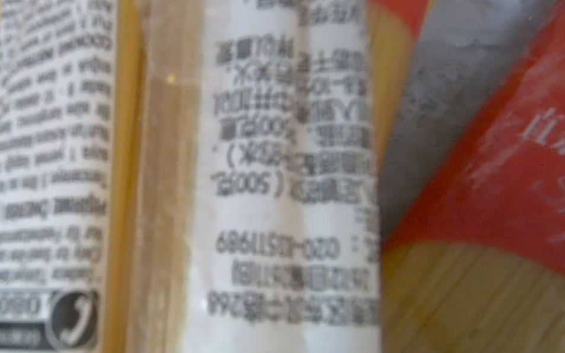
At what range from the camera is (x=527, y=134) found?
0.526 feet

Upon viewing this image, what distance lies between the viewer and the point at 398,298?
0.505 feet

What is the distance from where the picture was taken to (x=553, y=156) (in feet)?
0.514

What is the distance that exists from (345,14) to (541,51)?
4.84 inches

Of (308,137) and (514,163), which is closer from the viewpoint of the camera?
(308,137)

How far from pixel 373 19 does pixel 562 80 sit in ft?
0.222

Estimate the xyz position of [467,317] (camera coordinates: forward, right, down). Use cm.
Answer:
(15.1, 5.8, 4.4)

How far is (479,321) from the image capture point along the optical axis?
0.492ft

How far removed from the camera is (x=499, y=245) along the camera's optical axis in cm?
15.3

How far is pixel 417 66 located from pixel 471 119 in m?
0.030

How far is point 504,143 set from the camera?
0.161m

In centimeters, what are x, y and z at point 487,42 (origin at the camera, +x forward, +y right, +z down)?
(19.2, 7.7, -4.9)

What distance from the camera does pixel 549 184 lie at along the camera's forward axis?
155 millimetres

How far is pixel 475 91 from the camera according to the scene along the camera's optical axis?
18.9 centimetres

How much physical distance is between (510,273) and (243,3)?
5.02 inches

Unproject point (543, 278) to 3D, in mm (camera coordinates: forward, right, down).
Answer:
(151, 78, 31)

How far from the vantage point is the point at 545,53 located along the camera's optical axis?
0.551 feet

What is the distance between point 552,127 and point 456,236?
0.043m

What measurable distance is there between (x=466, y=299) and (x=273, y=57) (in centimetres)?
12.0
